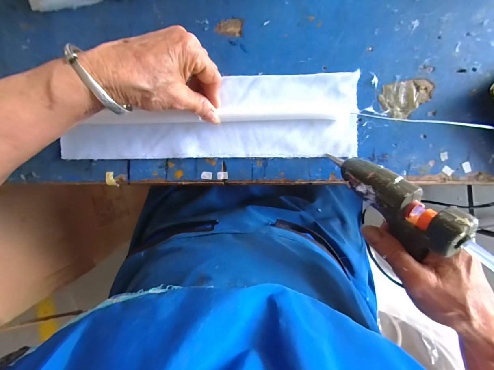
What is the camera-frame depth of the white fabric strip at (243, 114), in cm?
26.1
